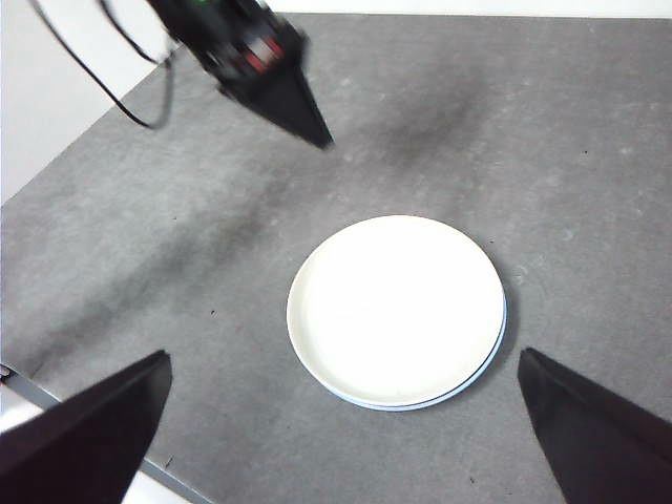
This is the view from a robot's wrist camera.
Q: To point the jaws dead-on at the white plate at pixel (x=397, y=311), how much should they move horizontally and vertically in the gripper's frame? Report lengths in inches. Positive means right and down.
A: (+2.1, +6.0)
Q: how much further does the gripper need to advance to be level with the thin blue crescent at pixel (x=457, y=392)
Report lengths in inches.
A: 8.5
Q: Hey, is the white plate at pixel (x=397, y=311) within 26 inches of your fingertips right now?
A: yes
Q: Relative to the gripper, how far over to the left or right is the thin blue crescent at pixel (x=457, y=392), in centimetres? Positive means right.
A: +9.2
